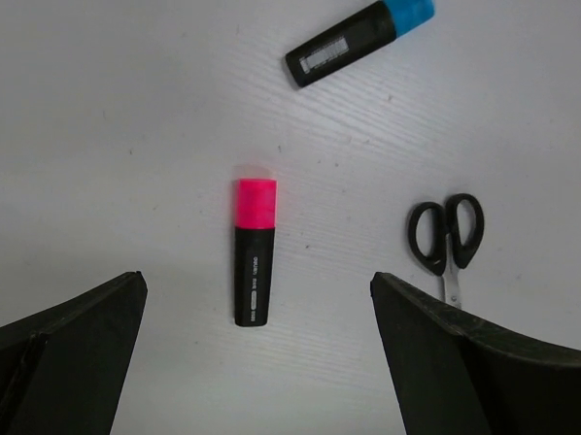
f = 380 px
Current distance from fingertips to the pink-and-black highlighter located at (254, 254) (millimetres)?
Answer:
108 mm
